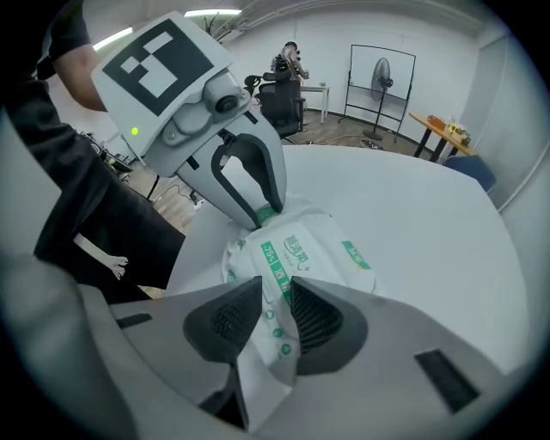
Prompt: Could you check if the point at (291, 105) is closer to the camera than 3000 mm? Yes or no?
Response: Yes

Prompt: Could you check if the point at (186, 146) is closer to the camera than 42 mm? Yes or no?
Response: No

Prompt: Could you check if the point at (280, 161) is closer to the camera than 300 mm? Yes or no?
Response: Yes

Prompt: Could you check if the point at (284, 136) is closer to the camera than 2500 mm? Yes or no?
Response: Yes

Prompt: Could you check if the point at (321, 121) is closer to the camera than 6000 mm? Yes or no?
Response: Yes

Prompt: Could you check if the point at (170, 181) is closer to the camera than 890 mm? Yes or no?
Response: No

